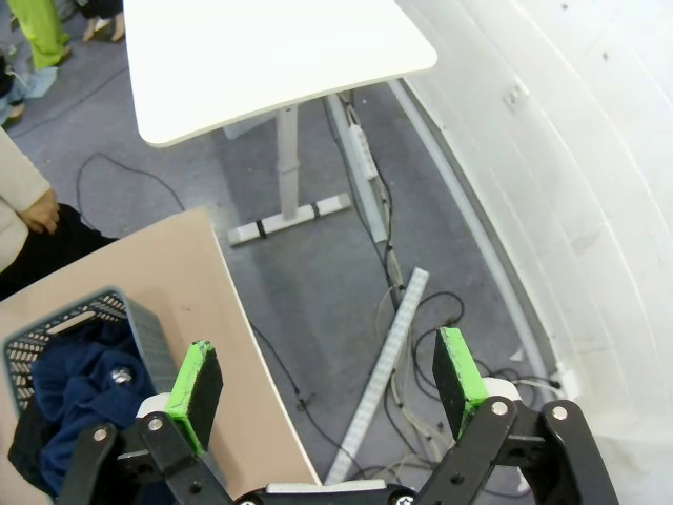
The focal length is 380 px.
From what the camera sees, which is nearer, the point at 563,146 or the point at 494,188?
the point at 563,146

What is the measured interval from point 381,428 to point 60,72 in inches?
98.38

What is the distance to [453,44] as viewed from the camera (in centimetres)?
127.5

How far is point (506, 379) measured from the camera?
4.735 ft

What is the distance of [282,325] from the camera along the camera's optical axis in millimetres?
1420

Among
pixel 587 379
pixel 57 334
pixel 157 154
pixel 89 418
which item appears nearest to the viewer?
pixel 89 418

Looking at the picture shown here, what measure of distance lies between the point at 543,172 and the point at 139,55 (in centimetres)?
122.2

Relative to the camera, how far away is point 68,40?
5.472 ft

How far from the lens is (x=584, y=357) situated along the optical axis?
4.033ft

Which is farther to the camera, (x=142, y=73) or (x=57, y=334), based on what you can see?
(x=142, y=73)

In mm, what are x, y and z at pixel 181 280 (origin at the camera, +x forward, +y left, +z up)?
(528, 224, -23)

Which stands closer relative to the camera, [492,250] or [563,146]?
[563,146]

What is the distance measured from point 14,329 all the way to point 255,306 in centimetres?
98.1

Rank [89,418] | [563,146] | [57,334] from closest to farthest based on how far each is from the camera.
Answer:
1. [89,418]
2. [57,334]
3. [563,146]

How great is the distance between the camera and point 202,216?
0.554 m

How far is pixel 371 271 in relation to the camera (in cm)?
150.2

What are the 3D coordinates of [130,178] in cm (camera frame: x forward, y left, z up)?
(150.0, 90.2, 37.9)

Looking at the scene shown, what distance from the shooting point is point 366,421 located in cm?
133.6

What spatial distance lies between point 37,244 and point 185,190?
84.7cm

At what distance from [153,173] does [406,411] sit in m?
1.445

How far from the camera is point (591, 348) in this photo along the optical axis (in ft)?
3.851

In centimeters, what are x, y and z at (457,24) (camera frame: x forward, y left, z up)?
(119.0, -45.8, 89.5)

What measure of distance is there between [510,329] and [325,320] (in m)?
0.788
